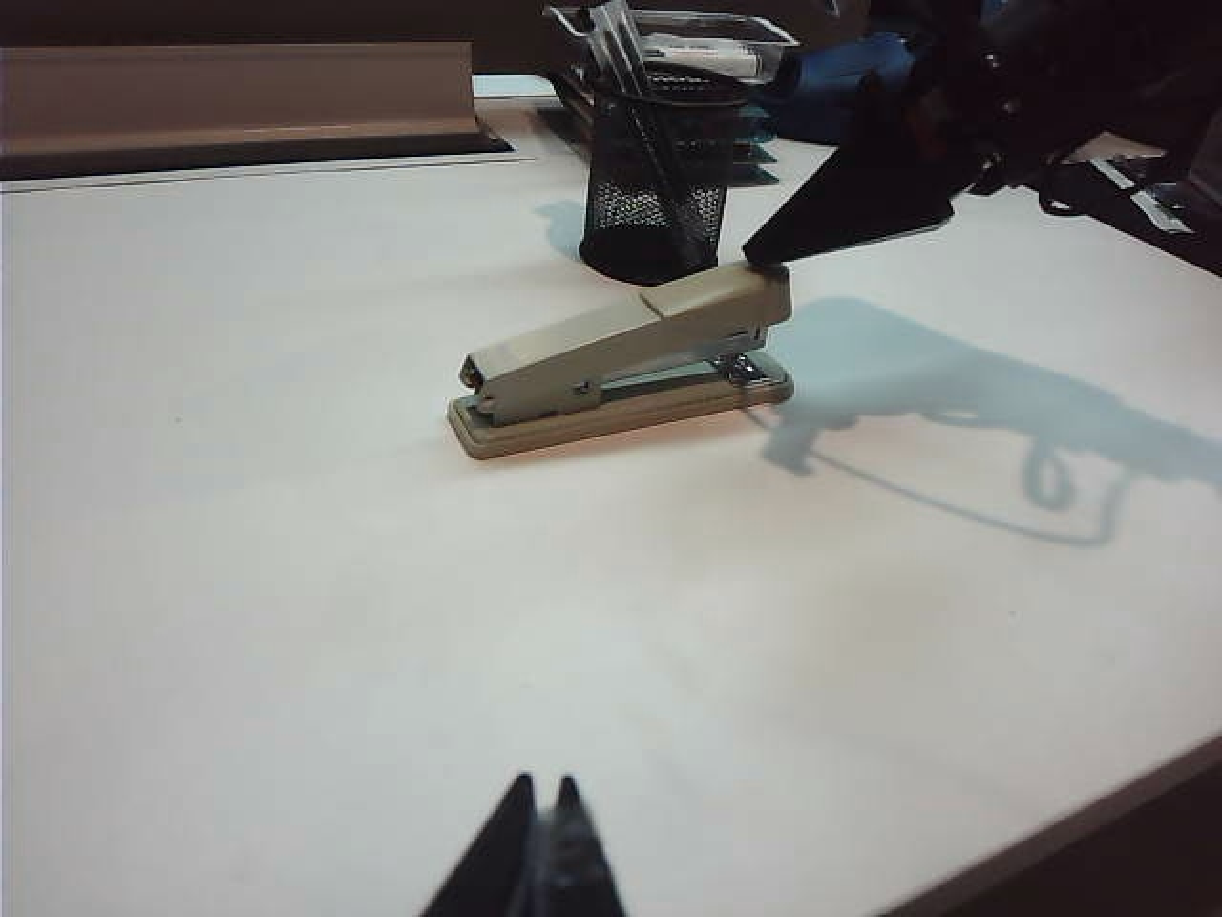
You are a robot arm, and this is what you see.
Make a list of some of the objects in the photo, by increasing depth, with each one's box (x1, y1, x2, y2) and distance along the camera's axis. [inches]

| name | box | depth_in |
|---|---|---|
| beige stapler | [449, 262, 792, 458] | 14.5 |
| black mesh pen holder | [580, 63, 747, 285] | 18.3 |
| clear plastic tray | [544, 6, 798, 84] | 26.0 |
| blue cloth | [756, 32, 913, 145] | 28.5 |

